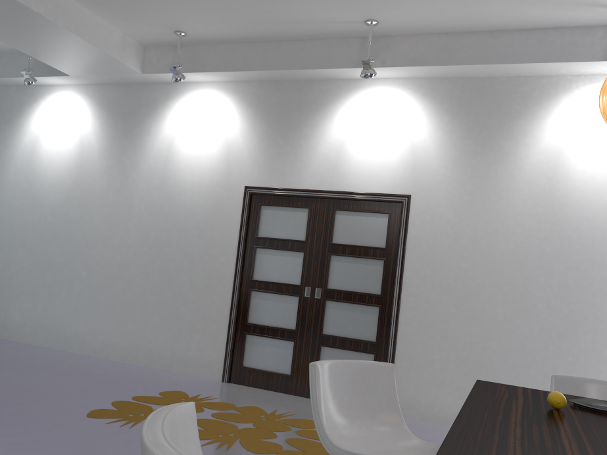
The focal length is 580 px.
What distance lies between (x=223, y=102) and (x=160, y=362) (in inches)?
115

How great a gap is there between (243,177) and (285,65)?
124 cm

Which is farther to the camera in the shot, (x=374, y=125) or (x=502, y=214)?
(x=374, y=125)

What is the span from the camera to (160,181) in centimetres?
656

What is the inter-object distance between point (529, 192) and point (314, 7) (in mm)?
2487

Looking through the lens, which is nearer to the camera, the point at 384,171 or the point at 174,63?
the point at 384,171

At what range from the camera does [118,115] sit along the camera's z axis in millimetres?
6870

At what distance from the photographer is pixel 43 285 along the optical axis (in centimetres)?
698

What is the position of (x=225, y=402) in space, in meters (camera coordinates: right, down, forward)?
(-0.69, 1.55, 5.15)

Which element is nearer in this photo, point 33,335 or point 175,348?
point 175,348

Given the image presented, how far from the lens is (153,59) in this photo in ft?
21.0

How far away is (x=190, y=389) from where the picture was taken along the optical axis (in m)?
5.49

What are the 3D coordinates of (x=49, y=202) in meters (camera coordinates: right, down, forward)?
(-3.11, -0.31, 7.09)

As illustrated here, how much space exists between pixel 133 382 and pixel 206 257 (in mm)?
1483

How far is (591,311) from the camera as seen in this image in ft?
16.1

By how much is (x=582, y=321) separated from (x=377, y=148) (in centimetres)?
238

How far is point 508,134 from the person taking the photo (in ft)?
17.4

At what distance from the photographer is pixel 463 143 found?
5.44m

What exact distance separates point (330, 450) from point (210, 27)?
176 inches

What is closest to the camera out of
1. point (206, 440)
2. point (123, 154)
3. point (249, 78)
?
point (206, 440)

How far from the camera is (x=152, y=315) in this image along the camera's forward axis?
6.40m

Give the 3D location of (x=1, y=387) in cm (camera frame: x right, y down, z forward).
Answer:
(-249, 132, 475)

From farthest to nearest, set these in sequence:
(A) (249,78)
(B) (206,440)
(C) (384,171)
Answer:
(A) (249,78)
(C) (384,171)
(B) (206,440)
